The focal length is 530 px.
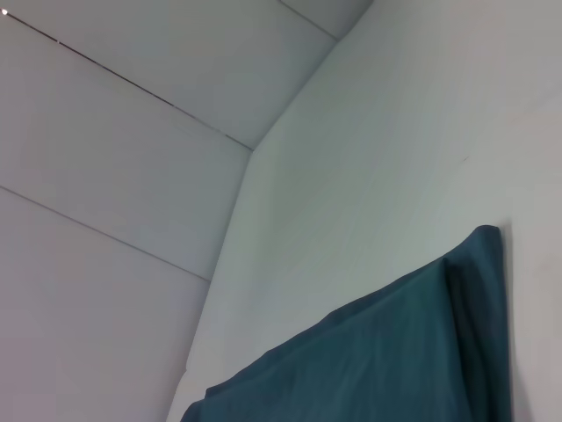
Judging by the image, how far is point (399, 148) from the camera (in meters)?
0.601

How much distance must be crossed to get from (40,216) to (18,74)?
1.050 feet

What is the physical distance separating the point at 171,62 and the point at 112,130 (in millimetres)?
198

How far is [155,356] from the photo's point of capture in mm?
1009

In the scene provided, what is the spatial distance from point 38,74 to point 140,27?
9.27 inches

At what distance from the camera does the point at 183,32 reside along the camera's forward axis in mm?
1124

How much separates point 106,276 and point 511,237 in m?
0.835

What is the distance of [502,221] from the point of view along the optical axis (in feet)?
1.267

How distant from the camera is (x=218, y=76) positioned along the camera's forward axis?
1.204m

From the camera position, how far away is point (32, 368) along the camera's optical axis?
2.941 feet

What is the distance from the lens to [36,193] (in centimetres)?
102.6

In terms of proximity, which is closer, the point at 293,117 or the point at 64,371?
the point at 64,371

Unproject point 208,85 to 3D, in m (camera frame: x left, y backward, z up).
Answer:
(0.179, -1.223, 0.292)

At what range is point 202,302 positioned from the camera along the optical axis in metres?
1.104

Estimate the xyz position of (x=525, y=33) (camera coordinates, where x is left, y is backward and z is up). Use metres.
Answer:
(-0.212, -0.477, 0.159)

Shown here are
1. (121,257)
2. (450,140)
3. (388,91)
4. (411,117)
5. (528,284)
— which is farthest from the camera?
(121,257)

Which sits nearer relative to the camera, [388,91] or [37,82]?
[388,91]

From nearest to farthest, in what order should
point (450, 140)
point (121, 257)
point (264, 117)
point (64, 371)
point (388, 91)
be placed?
point (450, 140) < point (388, 91) < point (64, 371) < point (121, 257) < point (264, 117)

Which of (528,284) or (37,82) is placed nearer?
(528,284)

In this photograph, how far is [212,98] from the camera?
1252 mm

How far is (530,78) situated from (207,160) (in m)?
0.927

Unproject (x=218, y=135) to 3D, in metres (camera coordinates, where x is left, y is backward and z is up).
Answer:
(0.171, -1.326, 0.193)

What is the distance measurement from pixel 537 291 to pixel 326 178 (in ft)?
1.541
